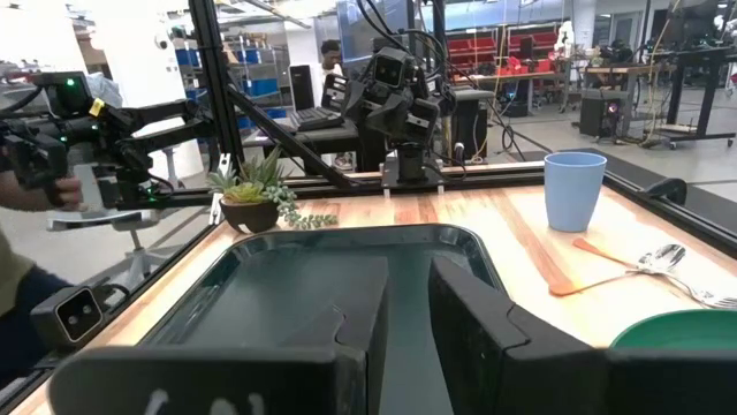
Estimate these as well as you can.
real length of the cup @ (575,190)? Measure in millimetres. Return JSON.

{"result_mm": 117}

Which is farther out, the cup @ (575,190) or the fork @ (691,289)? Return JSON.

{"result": "cup"}

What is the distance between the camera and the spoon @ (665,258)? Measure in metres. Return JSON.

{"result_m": 0.43}

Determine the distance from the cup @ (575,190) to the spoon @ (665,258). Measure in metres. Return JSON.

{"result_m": 0.13}

